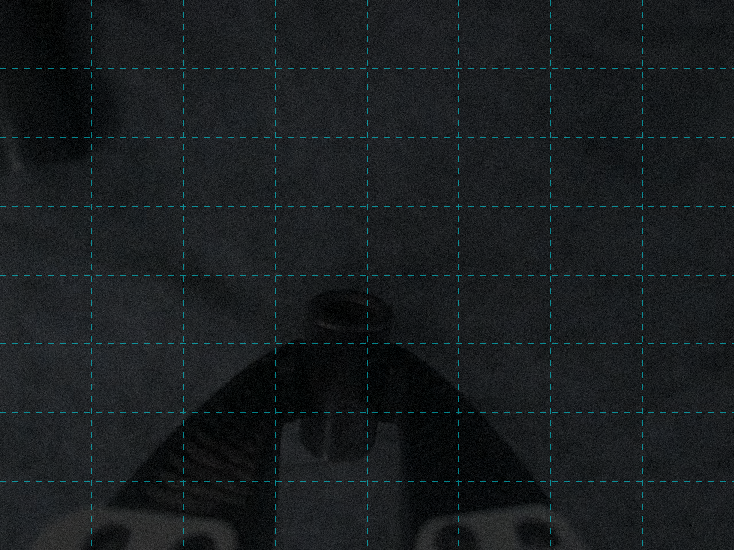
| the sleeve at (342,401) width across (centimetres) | 1.8 |
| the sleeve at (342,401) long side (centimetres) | 3.8 |
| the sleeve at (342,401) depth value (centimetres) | 11.0 |
